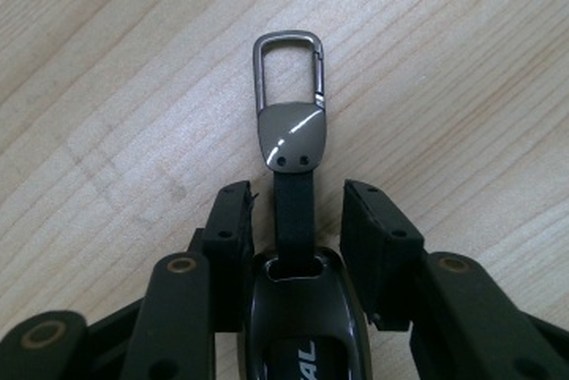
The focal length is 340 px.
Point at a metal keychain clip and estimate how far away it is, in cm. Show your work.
Pixel: (291, 122)
Endpoints: (256, 102), (322, 100)
Apparent size = √((322 − 256)² + (102 − 100)²) = 66 px
True size ≈ 2.1 cm
Distance = focal length × true size ÷ apparent size = 340 × 2.1 ÷ 66 = 10.8 cm
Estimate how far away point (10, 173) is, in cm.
11.7
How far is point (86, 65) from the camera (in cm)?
11.1
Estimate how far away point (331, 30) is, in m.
0.108
